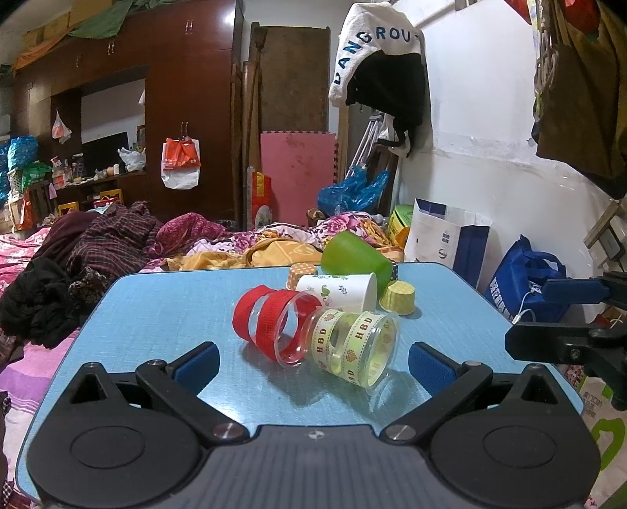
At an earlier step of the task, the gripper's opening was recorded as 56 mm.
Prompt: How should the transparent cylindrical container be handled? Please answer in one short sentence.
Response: Grip it gently around its sides so that it neither cracks nor rolls away.

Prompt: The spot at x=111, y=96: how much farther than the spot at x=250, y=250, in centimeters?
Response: ~90.4 centimetres

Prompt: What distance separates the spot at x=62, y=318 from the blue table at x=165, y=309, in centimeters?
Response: ~67.7 centimetres

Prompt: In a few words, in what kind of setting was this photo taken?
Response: A cluttered bedroom

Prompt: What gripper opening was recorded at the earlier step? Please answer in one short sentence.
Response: The recorded gripper opening was 56 mm.

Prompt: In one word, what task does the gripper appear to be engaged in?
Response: Grasping

